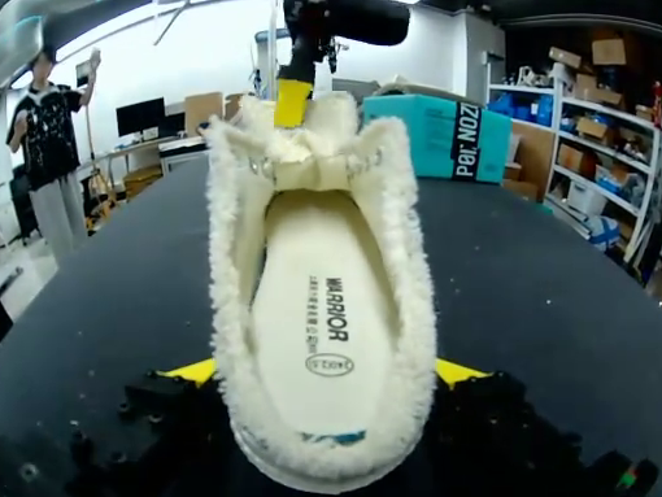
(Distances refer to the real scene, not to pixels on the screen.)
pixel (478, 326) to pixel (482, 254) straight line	99 mm
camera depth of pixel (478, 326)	142 mm
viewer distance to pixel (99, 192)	1782 mm
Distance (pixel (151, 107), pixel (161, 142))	580 mm
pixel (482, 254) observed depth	219 mm
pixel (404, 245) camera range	97 mm
